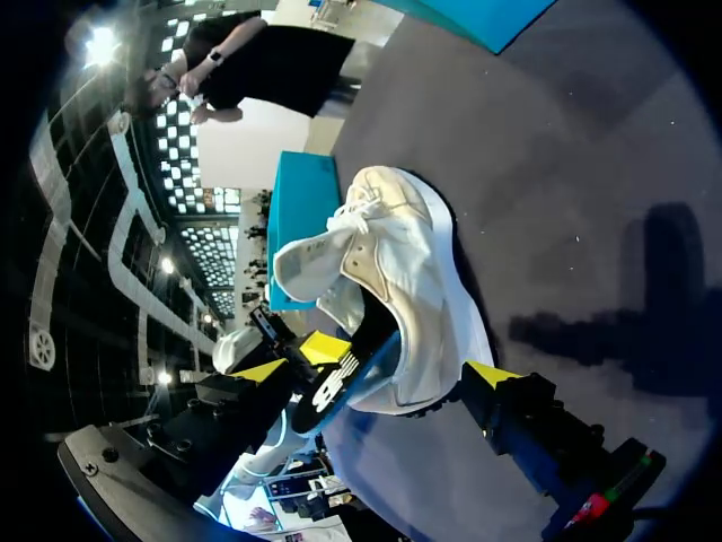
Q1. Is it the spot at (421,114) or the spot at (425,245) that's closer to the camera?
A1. The spot at (425,245).

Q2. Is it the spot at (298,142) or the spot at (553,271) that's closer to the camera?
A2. The spot at (553,271).

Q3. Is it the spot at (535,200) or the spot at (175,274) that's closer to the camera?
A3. The spot at (535,200).

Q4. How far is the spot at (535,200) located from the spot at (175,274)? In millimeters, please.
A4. 8248 millimeters.

